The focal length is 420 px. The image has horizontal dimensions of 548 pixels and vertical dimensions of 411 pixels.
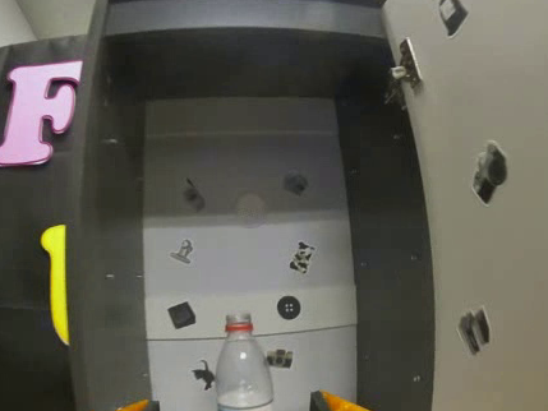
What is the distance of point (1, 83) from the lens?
868 mm

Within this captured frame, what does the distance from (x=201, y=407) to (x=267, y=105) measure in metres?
0.626

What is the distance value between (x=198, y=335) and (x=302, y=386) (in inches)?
8.32

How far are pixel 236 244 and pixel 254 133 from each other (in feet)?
0.741

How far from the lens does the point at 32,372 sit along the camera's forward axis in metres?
0.677

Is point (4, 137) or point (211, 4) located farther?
point (4, 137)

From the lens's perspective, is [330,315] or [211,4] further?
[330,315]

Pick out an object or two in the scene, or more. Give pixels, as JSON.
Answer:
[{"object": "dark cabinet", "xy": [111, 249]}, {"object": "clear plastic bottle", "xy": [245, 401]}]

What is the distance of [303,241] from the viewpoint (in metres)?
0.711

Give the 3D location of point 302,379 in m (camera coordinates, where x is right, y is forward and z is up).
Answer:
(0.056, 0.656, -0.347)

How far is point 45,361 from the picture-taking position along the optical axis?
0.690 m

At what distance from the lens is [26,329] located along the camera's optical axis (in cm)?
69.7

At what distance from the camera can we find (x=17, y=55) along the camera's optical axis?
936mm

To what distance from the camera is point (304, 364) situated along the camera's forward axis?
0.662 m

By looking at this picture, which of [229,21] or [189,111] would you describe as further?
[189,111]

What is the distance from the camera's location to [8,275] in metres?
0.736

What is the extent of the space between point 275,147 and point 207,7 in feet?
1.074

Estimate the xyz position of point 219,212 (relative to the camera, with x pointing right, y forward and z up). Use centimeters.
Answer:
(-9.2, 68.1, -1.4)
